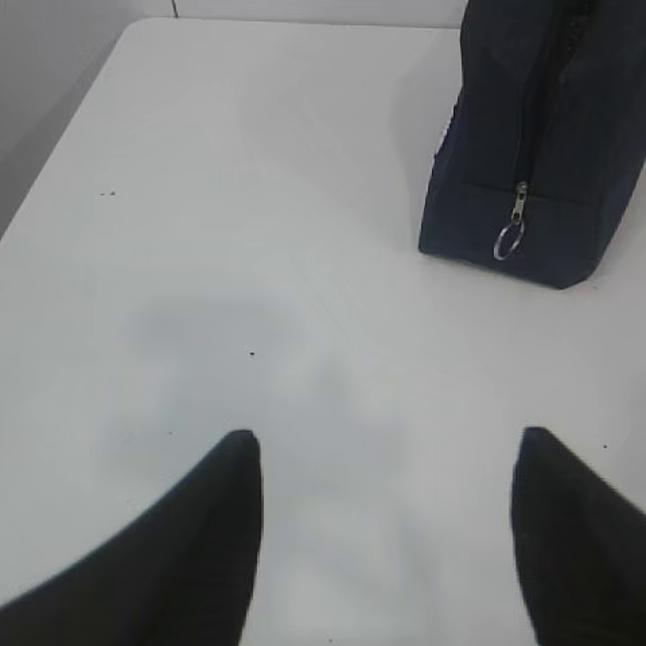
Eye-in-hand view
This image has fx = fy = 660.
Would cropping away the right half of the photo leave the part of the bag located at x=540, y=160 in it?
A: yes
B: no
B: no

To close the horizontal gap between the zipper located at x=560, y=43 and the gripper by moving only the gripper, should it be shifted left or right?
A: right
B: left
A: right

